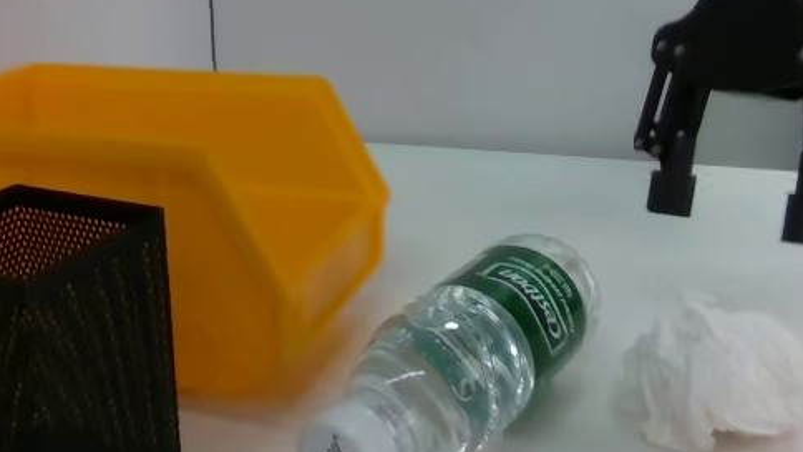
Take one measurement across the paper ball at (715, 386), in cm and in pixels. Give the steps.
Actual size ≈ 5.5 cm
Opposite edges: (709, 451), (723, 309)
Size in the image = √((723 - 709)² + (451 - 309)²) = 143 px
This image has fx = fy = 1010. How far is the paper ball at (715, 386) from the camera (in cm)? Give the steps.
Distance from the camera = focal length · actual size / size in the image = 1010 · 5.5 / 143 = 38.8 cm
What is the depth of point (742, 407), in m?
0.39
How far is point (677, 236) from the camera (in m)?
0.62
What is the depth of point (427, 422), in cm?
35.3
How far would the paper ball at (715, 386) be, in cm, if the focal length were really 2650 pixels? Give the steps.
Distance from the camera = focal length · actual size / size in the image = 2650 · 5.5 / 143 = 101.9 cm
